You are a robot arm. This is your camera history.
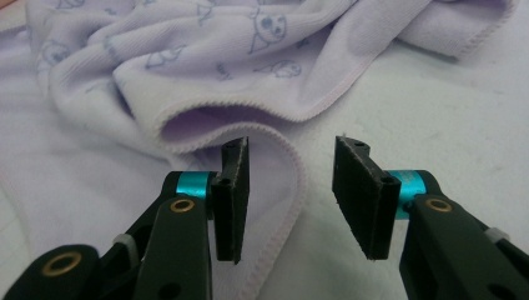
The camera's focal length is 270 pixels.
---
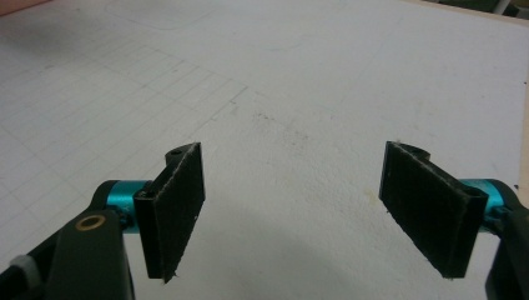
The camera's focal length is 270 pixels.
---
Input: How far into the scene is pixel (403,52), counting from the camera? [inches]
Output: 10.4
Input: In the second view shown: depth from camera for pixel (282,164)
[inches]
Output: 6.9
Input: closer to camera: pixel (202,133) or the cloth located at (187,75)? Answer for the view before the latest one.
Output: pixel (202,133)
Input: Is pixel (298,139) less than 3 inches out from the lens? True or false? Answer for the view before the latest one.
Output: false
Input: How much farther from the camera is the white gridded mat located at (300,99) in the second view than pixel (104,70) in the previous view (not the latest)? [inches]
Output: 3.1
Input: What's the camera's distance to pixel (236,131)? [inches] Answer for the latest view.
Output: 7.7
